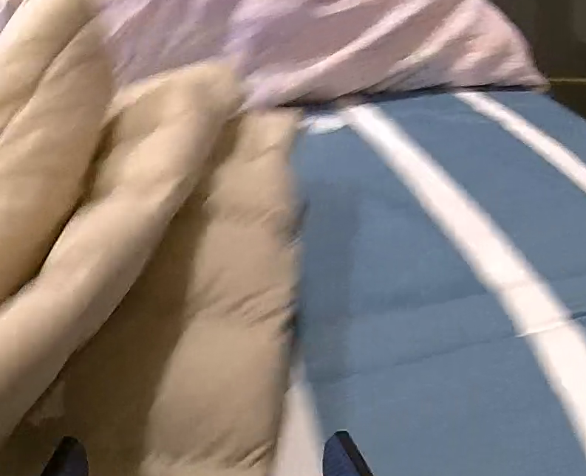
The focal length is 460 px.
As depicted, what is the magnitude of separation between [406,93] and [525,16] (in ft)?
2.88

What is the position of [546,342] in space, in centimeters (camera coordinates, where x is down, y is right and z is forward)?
(4.1, 12.1, 18.8)

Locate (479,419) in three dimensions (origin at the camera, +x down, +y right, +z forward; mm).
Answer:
(67, 78, 162)

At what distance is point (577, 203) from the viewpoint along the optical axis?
27.3cm

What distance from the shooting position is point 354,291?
0.23 m

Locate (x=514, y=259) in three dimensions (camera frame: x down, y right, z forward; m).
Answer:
(0.006, 0.125, 0.235)

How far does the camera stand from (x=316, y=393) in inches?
7.12

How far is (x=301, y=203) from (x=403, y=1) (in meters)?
0.26

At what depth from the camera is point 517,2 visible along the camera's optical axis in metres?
0.97

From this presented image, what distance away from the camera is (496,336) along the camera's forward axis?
0.638 ft

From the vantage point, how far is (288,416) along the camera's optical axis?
173 millimetres

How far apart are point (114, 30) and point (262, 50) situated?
13.7 cm

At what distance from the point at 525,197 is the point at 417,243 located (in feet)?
0.32

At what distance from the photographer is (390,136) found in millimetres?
367

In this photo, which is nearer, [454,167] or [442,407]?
[442,407]

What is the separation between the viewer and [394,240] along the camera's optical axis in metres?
0.26

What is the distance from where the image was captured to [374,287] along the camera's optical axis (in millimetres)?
228

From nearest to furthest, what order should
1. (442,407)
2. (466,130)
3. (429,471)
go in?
(429,471), (442,407), (466,130)

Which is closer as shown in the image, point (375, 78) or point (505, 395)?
point (505, 395)

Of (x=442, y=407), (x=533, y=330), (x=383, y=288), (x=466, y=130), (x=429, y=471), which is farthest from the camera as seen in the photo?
(x=466, y=130)

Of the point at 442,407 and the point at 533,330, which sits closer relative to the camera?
the point at 442,407

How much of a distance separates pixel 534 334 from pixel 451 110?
0.895 ft

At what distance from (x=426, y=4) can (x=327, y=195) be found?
10.24 inches
